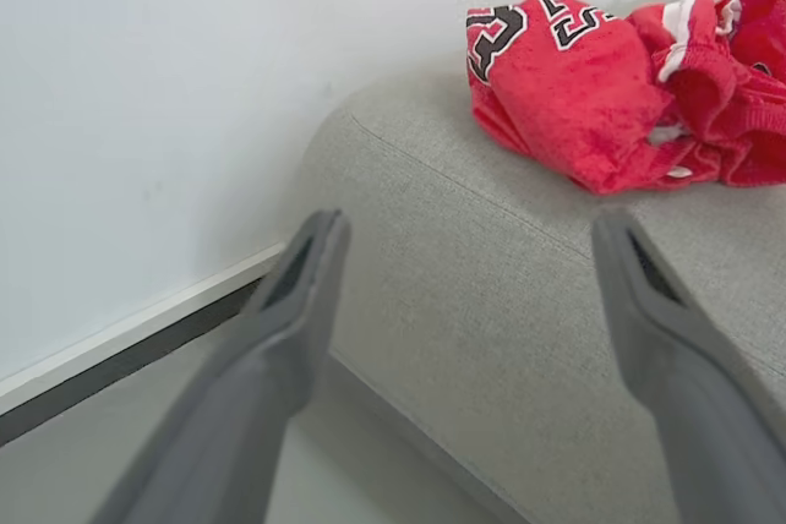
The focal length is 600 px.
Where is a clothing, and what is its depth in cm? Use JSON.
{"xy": [648, 101], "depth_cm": 39.2}
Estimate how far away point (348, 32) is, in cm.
66.1
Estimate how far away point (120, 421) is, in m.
0.566
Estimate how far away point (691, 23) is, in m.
0.402
